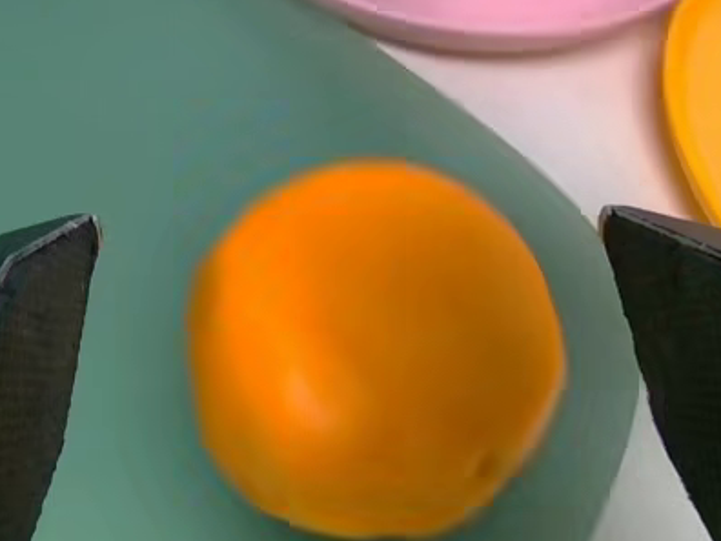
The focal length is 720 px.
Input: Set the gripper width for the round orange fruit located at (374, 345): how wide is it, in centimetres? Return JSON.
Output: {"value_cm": 6.6}
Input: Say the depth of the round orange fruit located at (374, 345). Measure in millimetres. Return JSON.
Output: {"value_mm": 118}
